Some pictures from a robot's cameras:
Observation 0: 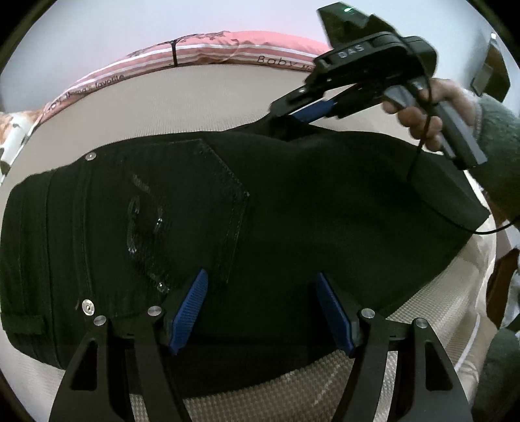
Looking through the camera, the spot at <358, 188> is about 15.9 centimetres away.
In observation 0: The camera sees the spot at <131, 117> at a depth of 21.3 centimetres.
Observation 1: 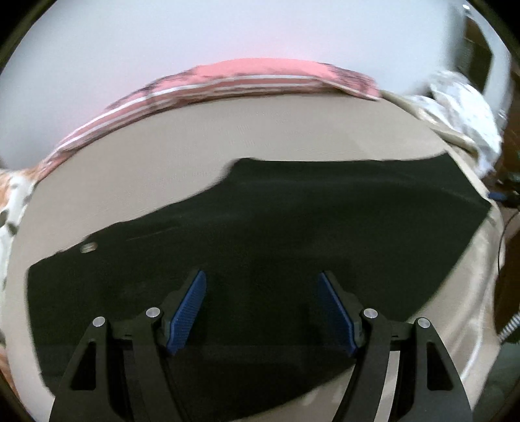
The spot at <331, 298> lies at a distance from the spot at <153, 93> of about 46.3 centimetres.
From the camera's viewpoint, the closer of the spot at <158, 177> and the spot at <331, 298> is the spot at <331, 298>.
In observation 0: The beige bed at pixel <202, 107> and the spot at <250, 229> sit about 20.5 centimetres from each other.
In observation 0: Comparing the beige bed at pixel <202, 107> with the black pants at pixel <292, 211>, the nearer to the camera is the black pants.
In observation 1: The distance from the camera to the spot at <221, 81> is 35.0 centimetres.
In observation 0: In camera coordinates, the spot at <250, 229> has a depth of 13.1 centimetres.
